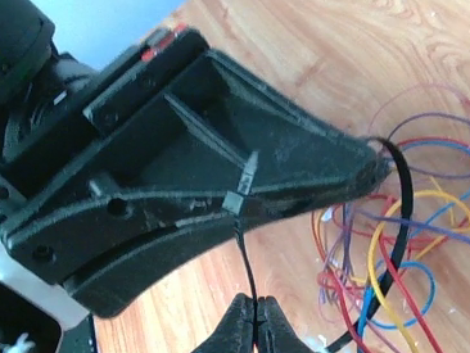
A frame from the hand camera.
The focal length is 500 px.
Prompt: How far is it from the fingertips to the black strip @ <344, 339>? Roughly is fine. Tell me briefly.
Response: Distance from the fingertips to the black strip @ <344, 339>: 184 millimetres.

